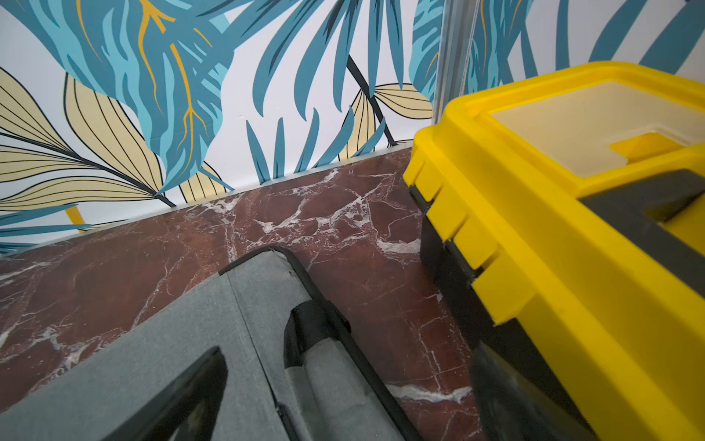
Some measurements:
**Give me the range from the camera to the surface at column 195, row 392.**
0.077 meters

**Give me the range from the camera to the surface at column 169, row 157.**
0.410 meters

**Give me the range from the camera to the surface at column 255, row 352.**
0.226 meters

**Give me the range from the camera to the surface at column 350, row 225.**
0.357 meters

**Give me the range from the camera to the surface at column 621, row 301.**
0.088 meters

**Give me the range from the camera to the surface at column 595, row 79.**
0.172 meters

